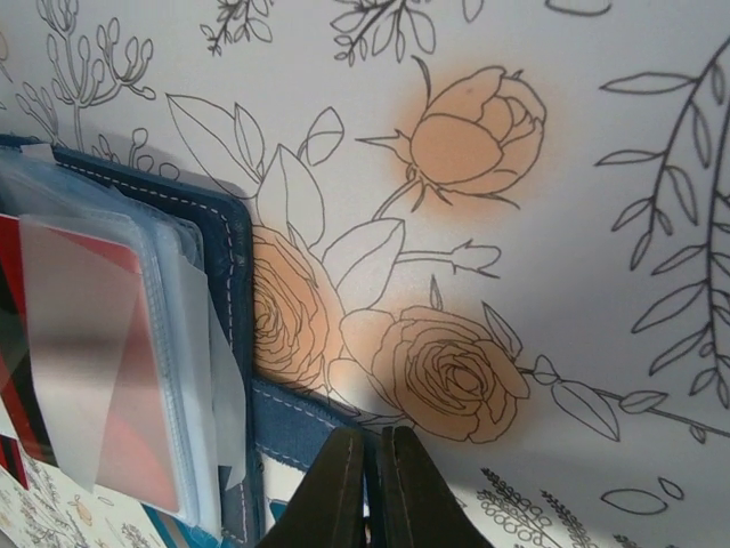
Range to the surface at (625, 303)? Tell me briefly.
The distance between the lens and the surface at (625, 303) is 64 mm.
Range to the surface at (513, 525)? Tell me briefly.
The distance between the lens and the surface at (513, 525) is 88 mm.
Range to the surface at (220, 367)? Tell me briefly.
The distance between the lens and the surface at (220, 367) is 105 mm.
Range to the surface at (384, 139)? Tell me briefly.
The distance between the lens and the surface at (384, 139) is 73 mm.
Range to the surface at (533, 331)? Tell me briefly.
The distance between the lens and the surface at (533, 331) is 72 mm.
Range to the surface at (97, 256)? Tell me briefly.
The distance between the lens and the surface at (97, 256) is 98 mm.
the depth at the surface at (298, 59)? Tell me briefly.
In this image, the depth of the surface at (298, 59) is roughly 76 mm.
